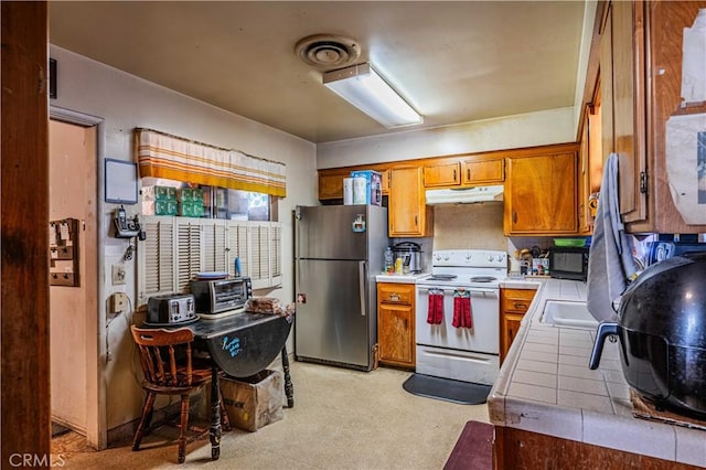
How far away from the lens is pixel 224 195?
11.4 ft

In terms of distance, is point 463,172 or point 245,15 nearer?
point 245,15

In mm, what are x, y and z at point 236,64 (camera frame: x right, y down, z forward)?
(-733, -1073, 2498)

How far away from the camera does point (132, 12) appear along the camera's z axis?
1.90 m

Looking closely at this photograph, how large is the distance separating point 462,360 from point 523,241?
133 cm

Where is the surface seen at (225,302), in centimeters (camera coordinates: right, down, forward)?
(-94, 50, 292)

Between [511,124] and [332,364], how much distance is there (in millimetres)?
2876

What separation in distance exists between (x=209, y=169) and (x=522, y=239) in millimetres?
2985

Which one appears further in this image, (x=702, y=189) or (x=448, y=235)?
(x=448, y=235)

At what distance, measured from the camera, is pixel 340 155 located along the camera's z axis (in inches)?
177

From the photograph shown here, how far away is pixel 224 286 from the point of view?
9.61 feet

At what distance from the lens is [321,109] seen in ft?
11.1

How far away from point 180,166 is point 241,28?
1.24 metres

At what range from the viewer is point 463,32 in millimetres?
2139

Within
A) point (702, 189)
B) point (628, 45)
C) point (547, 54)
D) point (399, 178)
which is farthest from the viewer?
point (399, 178)

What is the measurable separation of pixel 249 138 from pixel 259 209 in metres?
0.68

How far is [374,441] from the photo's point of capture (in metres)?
2.54

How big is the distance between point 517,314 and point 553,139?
1566mm

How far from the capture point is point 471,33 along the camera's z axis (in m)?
2.15

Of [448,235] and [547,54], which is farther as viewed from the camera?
[448,235]

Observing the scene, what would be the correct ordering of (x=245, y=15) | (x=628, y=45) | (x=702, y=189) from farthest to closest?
(x=245, y=15) > (x=628, y=45) > (x=702, y=189)

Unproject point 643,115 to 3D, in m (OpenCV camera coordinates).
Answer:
(0.67, -0.27, 0.91)

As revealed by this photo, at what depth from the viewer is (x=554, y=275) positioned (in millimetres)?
3570
